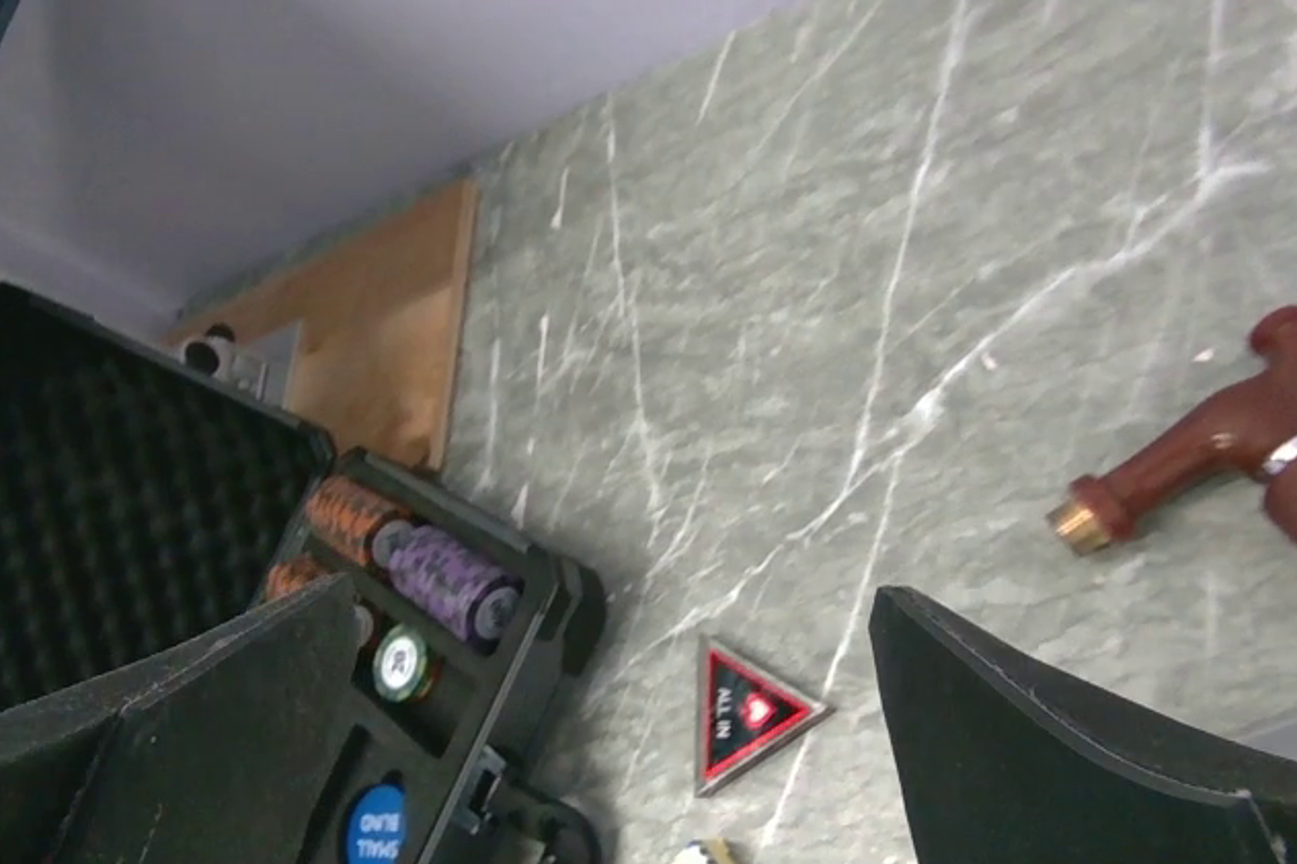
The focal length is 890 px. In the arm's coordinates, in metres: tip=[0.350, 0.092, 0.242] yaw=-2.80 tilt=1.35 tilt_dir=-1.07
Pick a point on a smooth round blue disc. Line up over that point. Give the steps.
Smooth round blue disc: pixel (376, 815)
Going straight down, the gripper lands at: (1006, 755)
Offset right in the picture ~ -0.298 m
Offset up in the picture ~ -0.010 m
Picture right, in the arm's axes = (cos(yaw), sin(yaw)) = (cos(-2.80), sin(-2.80)) = (-0.942, -0.335)
Picture up, in the arm's axes = (-sin(yaw), cos(yaw)) = (0.335, -0.942)
Move = offset right * picture right + offset up * picture up = -0.298 * (-0.942, -0.335) + (-0.010) * (0.335, -0.942) = (0.277, 0.109) m
Target = tip + move = (0.350, 0.092) + (0.277, 0.109) = (0.627, 0.201) m
Distance to move = sqrt(0.277**2 + 0.109**2) = 0.298 m
Lined up to begin with (within 0.02 m)? 0.298 >= 0.02, so no
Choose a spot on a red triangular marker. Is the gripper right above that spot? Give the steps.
Red triangular marker: pixel (758, 713)
Going straight down, the gripper lands at: (1006, 755)
Offset right in the picture ~ -0.095 m
Offset up in the picture ~ 0.024 m
Picture right, in the arm's axes = (cos(yaw), sin(yaw)) = (cos(-2.80), sin(-2.80)) = (-0.942, -0.335)
Picture up, in the arm's axes = (-sin(yaw), cos(yaw)) = (0.335, -0.942)
Move = offset right * picture right + offset up * picture up = -0.095 * (-0.942, -0.335) + 0.024 * (0.335, -0.942) = (0.098, 0.009) m
Target = tip + move = (0.350, 0.092) + (0.098, 0.009) = (0.448, 0.101) m
Distance to move = sqrt(0.098**2 + 0.009**2) = 0.098 m
Lined up (within 0.02 m)? 0.098 >= 0.02, so no
